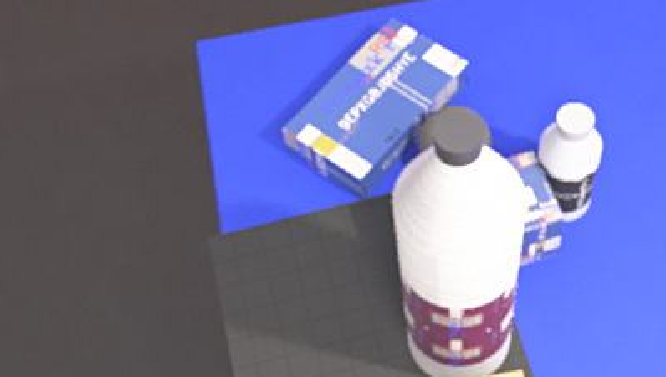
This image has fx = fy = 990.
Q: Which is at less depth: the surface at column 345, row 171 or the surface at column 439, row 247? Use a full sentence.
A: Checking the surface at column 345, row 171 against the surface at column 439, row 247, the one with less depth is the surface at column 439, row 247.
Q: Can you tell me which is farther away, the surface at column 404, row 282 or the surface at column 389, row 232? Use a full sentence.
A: In this photo, of the surface at column 404, row 282 and the surface at column 389, row 232, the more distant one is the surface at column 389, row 232.
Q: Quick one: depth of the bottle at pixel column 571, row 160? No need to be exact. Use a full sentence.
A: Looking through the camera, the bottle at pixel column 571, row 160 is about 32 inches away.
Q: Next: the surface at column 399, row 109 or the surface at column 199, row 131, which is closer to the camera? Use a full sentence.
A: From the camera's viewpoint, the closer of the surface at column 399, row 109 and the surface at column 199, row 131 is the surface at column 399, row 109.
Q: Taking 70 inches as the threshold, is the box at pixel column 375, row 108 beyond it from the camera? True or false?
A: False
